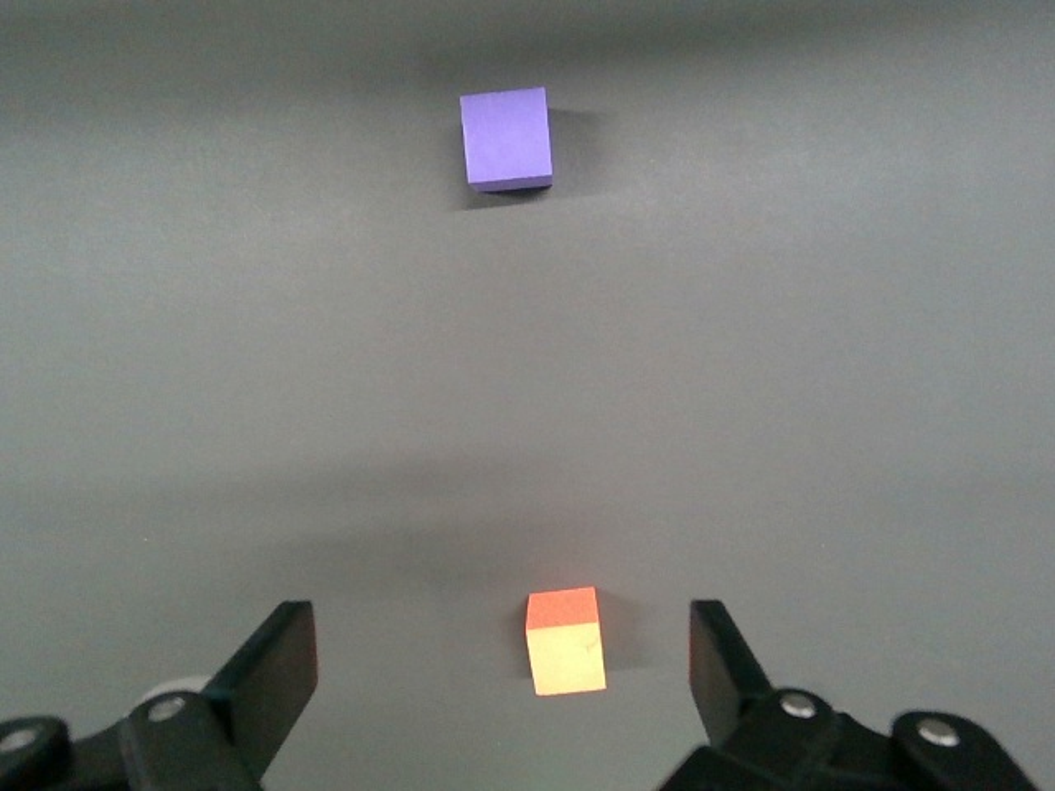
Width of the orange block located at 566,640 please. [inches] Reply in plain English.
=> Somewhere near 2.6 inches.
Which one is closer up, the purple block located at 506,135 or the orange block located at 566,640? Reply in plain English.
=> The purple block is nearer.
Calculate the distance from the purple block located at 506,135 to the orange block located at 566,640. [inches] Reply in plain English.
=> Best guess: 15.7 inches.
